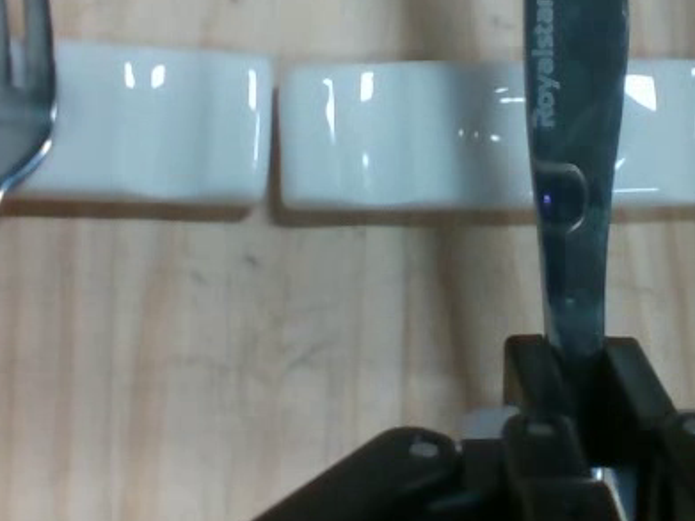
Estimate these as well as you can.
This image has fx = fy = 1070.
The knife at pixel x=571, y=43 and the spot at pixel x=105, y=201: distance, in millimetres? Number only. 116
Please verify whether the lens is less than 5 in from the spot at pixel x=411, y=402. No.
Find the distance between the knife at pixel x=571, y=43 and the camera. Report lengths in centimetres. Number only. 16.5
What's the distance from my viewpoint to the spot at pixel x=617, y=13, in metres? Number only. 0.163
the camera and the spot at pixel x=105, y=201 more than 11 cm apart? Yes.
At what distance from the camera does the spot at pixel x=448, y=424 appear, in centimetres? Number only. 23.8
